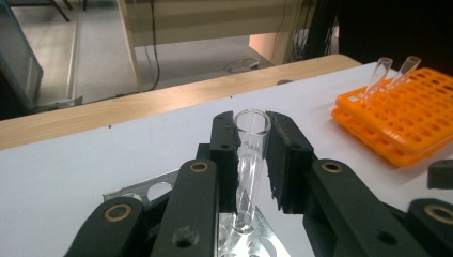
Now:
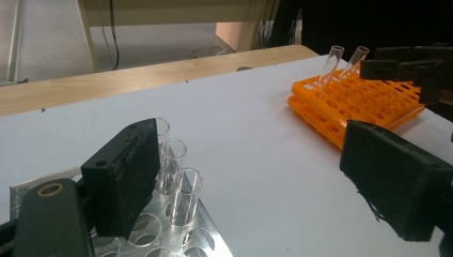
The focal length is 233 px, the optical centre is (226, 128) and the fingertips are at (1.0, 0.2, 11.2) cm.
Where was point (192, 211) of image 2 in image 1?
[251, 218]
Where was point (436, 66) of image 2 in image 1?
out of view
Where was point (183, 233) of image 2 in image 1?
[247, 241]
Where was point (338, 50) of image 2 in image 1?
[386, 63]
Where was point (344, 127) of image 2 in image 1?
[395, 141]
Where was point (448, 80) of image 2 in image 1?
out of view
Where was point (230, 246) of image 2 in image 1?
[288, 250]
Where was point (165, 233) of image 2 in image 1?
[232, 240]
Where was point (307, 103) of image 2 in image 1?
[352, 115]
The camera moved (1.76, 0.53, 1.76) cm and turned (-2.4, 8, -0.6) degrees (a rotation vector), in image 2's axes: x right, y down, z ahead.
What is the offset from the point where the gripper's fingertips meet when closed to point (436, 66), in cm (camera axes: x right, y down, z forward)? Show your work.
Match in image 1: out of view, so can't triangulate
Estimated depth ≈ 24.6 cm
Right of the camera ≈ 22.4 cm
Down from the camera ≈ -6.6 cm
From the fingertips = (right, down, depth) − fingertips = (22.4, -6.6, 24.6) − (1.0, 0.2, 11.2) = (21.4, -6.8, 13.4) cm
Would the fingertips close on that exact spot? no
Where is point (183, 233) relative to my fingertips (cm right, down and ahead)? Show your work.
Match in image 1: (247, 241)
Lens distortion: small
Corrected for the turn = (247, 241) rotated by (2.4, -8, 0.6) degrees = (213, 229)
Shift in x = 213 − 183 = 30 px
Pixels from centre = 213 − 226 = -13 px
Depth = (focal length × move right − pixels from centre × move ahead) / shift = (233 × 1.76 − (-13) × 1.76) / 30 = (410.08 − (-22.88)) / 30 = 432.96 / 30 = 14.4 cm
Right of the camera = (x − centre x) × depth / focal length = (183 − 226) × 14.4 / 233 = -2.7 cm
Down from the camera = (y − centre y) × depth / focal length = (233 − 128) × 14.4 / 233 = 6.5 cm
From the fingertips = (right, down, depth) − fingertips = (-2.7, 6.5, 14.4) − (1.0, 0.2, 11.2) = (-3.7, 6.3, 3.2) cm
Would the fingertips close on that exact spot? no
